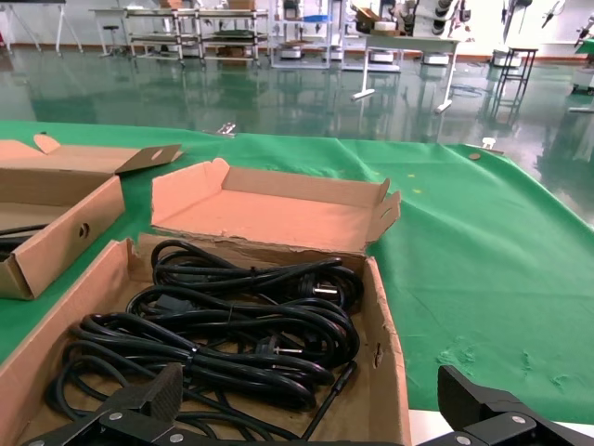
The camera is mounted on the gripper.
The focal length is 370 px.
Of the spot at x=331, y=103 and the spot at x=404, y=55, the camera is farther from the spot at x=404, y=55.
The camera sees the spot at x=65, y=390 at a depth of 0.27 m.
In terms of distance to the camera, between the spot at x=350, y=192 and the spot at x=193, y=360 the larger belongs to the spot at x=350, y=192.
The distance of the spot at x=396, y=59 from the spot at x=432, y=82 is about 0.72 m.
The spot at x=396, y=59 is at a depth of 4.31 m.
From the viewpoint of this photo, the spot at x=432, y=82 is 3.82 m away.
